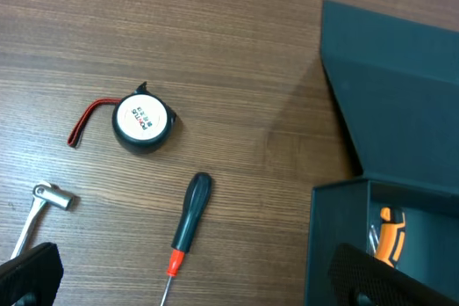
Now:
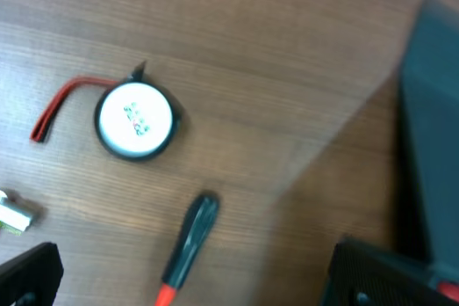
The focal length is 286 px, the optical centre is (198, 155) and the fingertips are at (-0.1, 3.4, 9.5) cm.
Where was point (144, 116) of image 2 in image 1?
[147, 116]
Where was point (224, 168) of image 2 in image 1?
[212, 157]
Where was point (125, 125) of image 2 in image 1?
[133, 123]
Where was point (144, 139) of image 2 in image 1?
[148, 131]
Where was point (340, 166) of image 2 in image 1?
[306, 149]
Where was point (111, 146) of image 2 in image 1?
[125, 137]
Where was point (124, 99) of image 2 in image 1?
[132, 106]
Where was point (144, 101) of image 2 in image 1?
[146, 106]
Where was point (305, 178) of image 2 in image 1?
[279, 160]
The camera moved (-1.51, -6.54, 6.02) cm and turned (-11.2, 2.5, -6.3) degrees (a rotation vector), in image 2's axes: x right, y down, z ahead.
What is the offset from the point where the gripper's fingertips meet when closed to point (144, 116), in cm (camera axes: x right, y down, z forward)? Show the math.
In image 1: (147, 116)
Lens distortion: small
With the camera's turn undone = (147, 116) rotated by (11.2, -2.5, 6.3) degrees = (139, 50)
Parallax in y = 50 - 116 = -66 px
Pixels from centre = 50 - 155 = -105 px
Depth = (focal length · move down - pixels from centre · move ahead) / parallax = (286 · (-6.54) - (-105) · 6.02) / (-66) = (-1870.44 - (-632.1)) / (-66) = -1238.34 / (-66) = 18.8 cm
Right of the camera = (x - centre x) · depth / focal length = (144 - 198) · 18.8 / 286 = -3.5 cm
Down from the camera = (y - centre y) · depth / focal length = (116 - 155) · 18.8 / 286 = -2.6 cm
Offset = (right, down, depth) - fingertips = (-3.5, -2.6, 18.8) - (-0.1, 3.4, 9.5) = (-3.4, -6.0, 9.3) cm
If I closed now, would that point be between the fingertips? no
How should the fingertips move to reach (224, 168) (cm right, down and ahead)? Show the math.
In image 1: (212, 157)
Lens distortion: small
With the camera's turn undone = (212, 157) rotated by (11.2, -2.5, 6.3) degrees = (202, 101)
Parallax in y = 101 - 168 = -67 px
Pixels from centre = 101 - 155 = -54 px
Depth = (focal length · move down - pixels from centre · move ahead) / parallax = (286 · (-6.54) - (-54) · 6.02) / (-67) = (-1870.44 - (-325.08)) / (-67) = -1545.36 / (-67) = 23.1 cm
Right of the camera = (x - centre x) · depth / focal length = (224 - 198) · 23.1 / 286 = 2.1 cm
Down from the camera = (y - centre y) · depth / focal length = (168 - 155) · 23.1 / 286 = 1.1 cm
Offset = (right, down, depth) - fingertips = (2.1, 1.1, 23.1) - (-0.1, 3.4, 9.5) = (2.2, -2.3, 13.6) cm
If I closed now, would that point be between the fingertips? no
